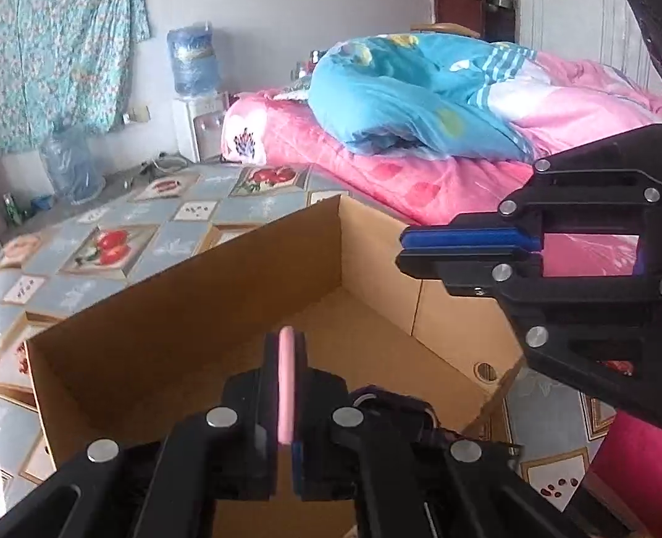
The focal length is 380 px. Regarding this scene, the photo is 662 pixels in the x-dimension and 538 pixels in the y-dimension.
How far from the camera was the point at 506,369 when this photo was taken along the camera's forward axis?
0.929 ft

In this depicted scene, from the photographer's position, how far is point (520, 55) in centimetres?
72.3

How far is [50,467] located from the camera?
0.749ft

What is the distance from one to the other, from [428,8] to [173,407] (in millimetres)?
3421

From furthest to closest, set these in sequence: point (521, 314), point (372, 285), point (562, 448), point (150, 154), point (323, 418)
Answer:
1. point (150, 154)
2. point (372, 285)
3. point (562, 448)
4. point (521, 314)
5. point (323, 418)

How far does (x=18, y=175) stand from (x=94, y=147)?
48.6cm

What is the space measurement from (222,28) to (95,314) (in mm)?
2187

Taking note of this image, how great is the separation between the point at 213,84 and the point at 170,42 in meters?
0.35

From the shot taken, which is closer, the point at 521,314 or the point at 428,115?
the point at 521,314

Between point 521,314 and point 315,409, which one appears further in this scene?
point 521,314

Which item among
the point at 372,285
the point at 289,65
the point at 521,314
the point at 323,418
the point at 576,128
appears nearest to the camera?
the point at 323,418

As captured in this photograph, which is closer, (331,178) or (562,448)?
(562,448)

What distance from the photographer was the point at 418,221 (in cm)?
53.6

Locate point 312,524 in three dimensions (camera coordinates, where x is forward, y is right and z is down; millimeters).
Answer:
(226, -8, 182)

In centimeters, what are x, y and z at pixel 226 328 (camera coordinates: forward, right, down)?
(33.5, -9.5, 5.5)

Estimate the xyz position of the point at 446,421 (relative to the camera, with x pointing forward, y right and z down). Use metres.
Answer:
(0.291, 0.100, 0.128)

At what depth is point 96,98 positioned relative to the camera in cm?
161.8

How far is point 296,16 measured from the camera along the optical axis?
2.03 metres

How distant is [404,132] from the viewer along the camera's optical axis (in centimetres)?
58.1

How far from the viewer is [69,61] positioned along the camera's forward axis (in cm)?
140.7

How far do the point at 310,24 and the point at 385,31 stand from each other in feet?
2.33

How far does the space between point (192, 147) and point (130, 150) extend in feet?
1.26

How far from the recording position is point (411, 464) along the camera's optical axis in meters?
0.07
